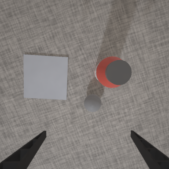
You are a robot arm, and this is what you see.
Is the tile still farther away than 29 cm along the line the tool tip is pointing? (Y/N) N
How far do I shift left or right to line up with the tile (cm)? 10.1 to the left
